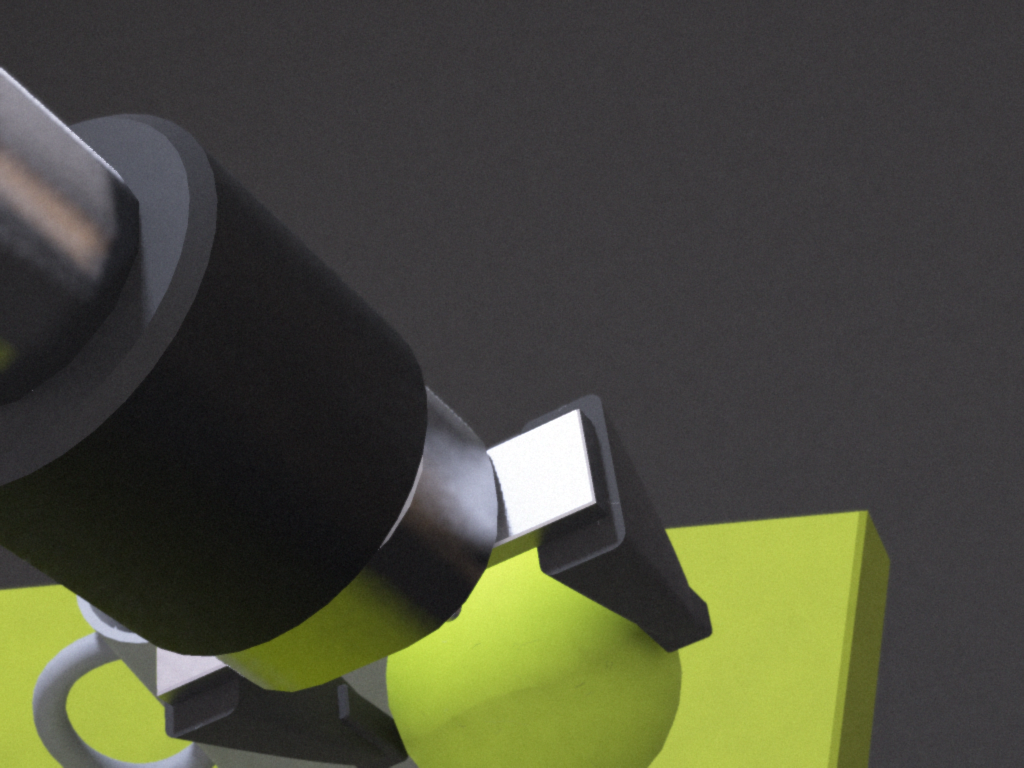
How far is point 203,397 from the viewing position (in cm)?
31.3

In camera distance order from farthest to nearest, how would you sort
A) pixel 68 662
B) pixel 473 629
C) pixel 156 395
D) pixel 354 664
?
pixel 68 662 → pixel 473 629 → pixel 354 664 → pixel 156 395

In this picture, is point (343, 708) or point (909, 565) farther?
point (909, 565)

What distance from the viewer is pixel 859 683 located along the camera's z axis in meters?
0.615

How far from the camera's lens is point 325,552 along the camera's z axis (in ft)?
1.118

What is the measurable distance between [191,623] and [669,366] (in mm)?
1596

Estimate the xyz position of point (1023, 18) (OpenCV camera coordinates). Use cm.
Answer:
(50.8, -36.3, 206.1)

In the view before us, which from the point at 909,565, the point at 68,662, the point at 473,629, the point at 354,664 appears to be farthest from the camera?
the point at 909,565

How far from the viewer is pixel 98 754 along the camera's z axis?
634mm

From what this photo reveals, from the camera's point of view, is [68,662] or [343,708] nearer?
[343,708]

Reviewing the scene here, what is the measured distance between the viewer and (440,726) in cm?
42.2

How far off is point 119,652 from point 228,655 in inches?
8.94

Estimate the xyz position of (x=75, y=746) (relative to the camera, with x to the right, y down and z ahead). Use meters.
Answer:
(-0.131, 0.109, 0.624)

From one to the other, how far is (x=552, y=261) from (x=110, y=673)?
1400 millimetres

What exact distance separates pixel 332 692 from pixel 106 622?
188 mm

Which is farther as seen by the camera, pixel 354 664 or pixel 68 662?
pixel 68 662

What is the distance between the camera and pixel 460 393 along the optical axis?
2018mm

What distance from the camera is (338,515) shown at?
339mm

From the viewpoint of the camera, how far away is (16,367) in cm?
30.9

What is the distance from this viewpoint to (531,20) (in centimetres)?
241.2

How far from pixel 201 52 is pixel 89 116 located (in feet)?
0.546

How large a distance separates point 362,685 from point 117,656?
0.072 meters

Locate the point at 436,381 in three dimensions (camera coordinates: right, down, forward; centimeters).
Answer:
(-7.4, -0.2, 204.5)
